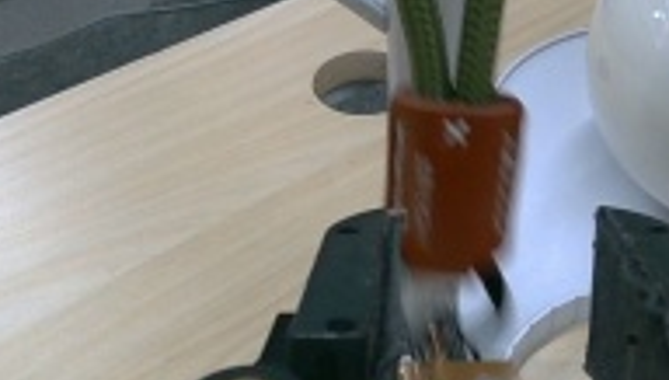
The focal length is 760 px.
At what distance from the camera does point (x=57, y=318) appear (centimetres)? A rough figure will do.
28

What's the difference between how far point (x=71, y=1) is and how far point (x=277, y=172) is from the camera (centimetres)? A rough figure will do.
126

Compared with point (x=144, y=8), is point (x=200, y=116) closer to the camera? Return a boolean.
true

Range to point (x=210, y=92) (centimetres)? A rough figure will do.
36

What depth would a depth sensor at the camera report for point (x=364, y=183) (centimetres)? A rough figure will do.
32

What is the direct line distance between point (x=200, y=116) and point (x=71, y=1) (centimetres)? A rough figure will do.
136

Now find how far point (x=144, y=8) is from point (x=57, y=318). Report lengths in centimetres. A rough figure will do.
136

